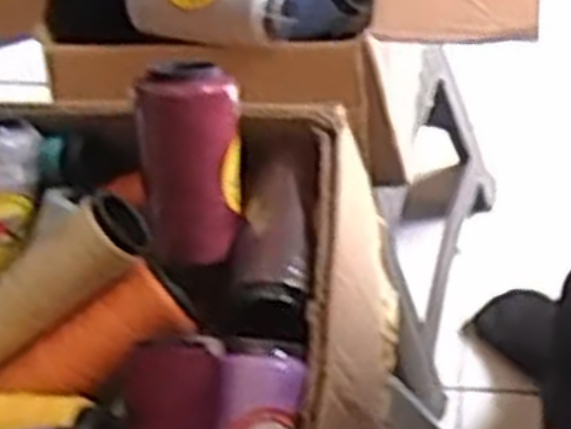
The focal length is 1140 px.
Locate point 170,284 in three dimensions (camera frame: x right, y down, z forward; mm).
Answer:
(-59, 36, 613)

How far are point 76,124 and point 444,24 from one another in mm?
238

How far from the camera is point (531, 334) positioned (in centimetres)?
134.8

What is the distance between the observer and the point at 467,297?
1.362 meters

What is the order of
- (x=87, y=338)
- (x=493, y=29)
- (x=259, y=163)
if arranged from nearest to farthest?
(x=87, y=338)
(x=259, y=163)
(x=493, y=29)

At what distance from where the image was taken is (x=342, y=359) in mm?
608

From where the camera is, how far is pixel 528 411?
1319mm

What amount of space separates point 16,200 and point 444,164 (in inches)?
32.89

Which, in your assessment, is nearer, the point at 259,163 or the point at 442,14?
the point at 259,163

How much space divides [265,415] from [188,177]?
0.137m

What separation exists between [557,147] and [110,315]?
91.3 cm

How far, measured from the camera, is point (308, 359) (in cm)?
58.8

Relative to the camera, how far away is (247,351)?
588 millimetres

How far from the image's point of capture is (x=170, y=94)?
0.615m

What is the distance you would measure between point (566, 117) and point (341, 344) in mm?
871

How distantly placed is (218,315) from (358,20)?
0.757ft

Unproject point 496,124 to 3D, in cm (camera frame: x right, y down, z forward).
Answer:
(26.1, -11.1, 139.3)

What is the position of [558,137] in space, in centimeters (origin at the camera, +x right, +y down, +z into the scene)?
(34.1, -9.6, 139.5)

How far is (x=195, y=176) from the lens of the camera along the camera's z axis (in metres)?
0.626

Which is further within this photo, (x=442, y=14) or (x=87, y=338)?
(x=442, y=14)

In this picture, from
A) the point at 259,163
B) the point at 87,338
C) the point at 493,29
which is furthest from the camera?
the point at 493,29

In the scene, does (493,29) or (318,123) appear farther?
(493,29)

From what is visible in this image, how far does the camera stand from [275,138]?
2.174ft
